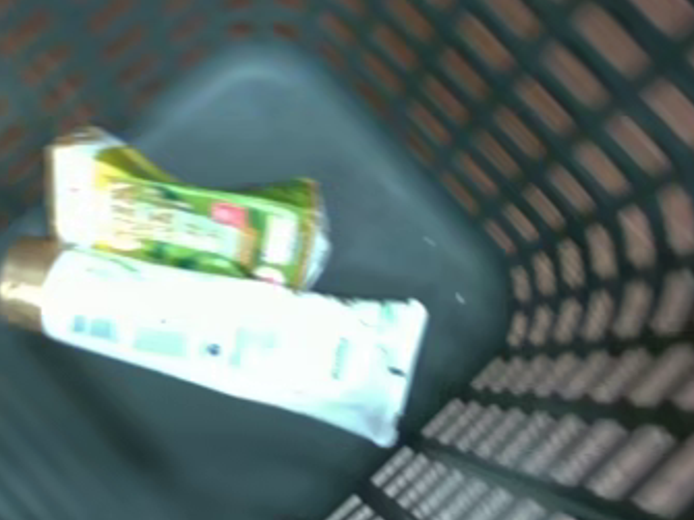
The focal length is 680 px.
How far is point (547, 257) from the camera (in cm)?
32.2
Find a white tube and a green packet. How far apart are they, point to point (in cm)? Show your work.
White tube: pixel (303, 353), depth ≈ 33.5 cm
Green packet: pixel (247, 233), depth ≈ 31.8 cm
Difference across the image ≈ 6.3 cm
Depth difference = 33.5 - 31.8 = 1.7 cm
Total distance = √(difference across the image² + depth difference²) = √(6.3² + 1.7²) = 6.5 cm
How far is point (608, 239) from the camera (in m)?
0.274
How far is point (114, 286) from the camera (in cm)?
32.3
